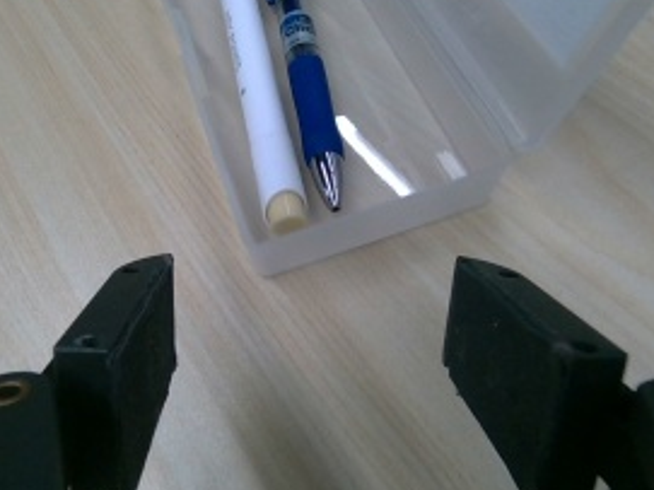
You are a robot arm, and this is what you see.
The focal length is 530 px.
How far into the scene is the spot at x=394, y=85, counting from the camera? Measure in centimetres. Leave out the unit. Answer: 17.6
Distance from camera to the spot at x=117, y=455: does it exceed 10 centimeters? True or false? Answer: False.
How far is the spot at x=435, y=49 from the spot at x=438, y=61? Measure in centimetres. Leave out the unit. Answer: 0.6
